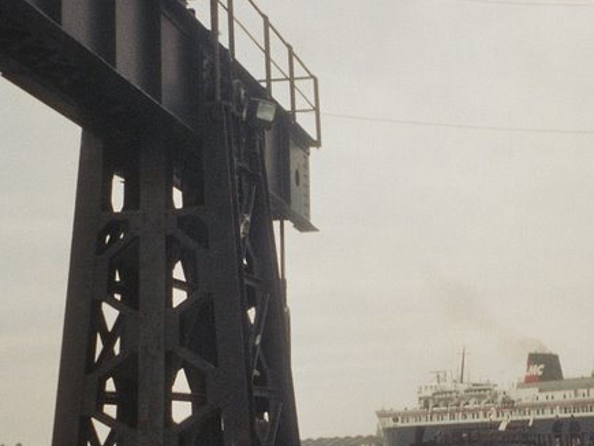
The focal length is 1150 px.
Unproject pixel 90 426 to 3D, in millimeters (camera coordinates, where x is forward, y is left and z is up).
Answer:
(11119, 1938, -1929)

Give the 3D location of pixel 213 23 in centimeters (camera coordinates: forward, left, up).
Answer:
(1213, 83, 202)

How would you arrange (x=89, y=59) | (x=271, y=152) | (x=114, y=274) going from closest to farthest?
(x=89, y=59)
(x=114, y=274)
(x=271, y=152)

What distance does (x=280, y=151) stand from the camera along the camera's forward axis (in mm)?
15230

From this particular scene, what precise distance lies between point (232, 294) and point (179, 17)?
9.54 feet

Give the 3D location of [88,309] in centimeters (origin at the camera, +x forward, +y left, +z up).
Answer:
(1118, 195, -83)

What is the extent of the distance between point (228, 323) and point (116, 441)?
64.9 inches

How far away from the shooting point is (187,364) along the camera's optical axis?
11425 mm

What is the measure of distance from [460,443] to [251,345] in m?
46.4

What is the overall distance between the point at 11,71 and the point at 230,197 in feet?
7.82

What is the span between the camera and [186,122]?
11.8m

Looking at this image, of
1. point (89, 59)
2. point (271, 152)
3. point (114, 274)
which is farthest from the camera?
point (271, 152)

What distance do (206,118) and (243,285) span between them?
175 cm

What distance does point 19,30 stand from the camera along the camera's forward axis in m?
9.42

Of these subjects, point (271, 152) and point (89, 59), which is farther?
point (271, 152)

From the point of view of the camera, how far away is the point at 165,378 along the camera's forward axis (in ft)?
35.4

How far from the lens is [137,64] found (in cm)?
1096

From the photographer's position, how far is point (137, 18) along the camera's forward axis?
36.4 feet

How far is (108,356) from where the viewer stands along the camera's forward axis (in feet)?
37.4

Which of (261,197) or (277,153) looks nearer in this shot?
(261,197)

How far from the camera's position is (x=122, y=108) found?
36.7 feet

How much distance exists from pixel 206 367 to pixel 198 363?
0.62ft
